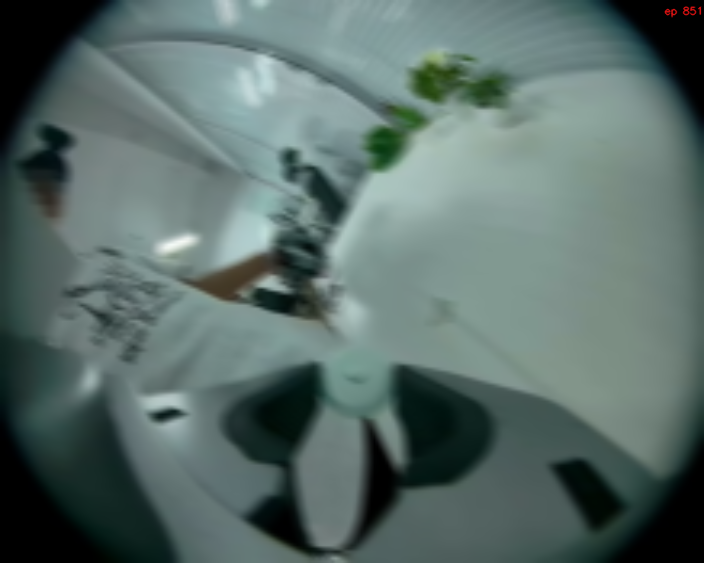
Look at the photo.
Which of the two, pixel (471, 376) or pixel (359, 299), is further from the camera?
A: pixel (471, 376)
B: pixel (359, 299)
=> B
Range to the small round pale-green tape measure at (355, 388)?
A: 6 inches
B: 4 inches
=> B
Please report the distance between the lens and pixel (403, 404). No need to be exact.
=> 3 inches
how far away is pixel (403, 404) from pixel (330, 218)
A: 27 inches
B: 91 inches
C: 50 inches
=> C
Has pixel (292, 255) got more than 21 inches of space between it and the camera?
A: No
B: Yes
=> A
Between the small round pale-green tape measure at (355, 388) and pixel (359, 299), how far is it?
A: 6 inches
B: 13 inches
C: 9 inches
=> C
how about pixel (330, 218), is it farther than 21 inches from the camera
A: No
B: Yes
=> B
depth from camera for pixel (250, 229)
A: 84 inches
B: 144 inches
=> B
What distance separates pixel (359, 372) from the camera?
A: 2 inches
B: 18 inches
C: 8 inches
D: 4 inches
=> D
